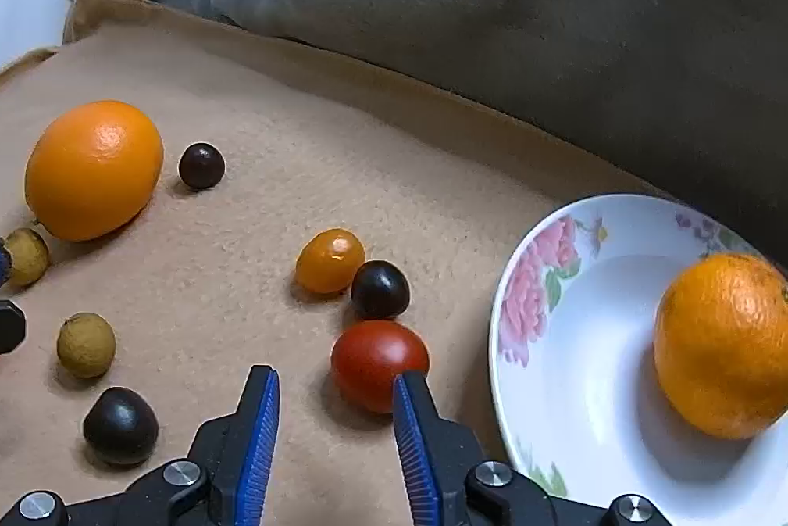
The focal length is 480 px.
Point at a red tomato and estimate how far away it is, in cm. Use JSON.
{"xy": [372, 351], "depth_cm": 15.3}
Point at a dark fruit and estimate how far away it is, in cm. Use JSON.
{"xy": [121, 424], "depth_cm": 14.3}
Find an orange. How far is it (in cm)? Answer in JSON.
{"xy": [94, 167], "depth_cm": 19.3}
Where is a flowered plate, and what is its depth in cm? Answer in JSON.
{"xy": [590, 424], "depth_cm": 15.0}
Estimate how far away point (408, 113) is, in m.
0.267
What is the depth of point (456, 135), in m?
0.252
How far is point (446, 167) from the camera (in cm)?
24.2
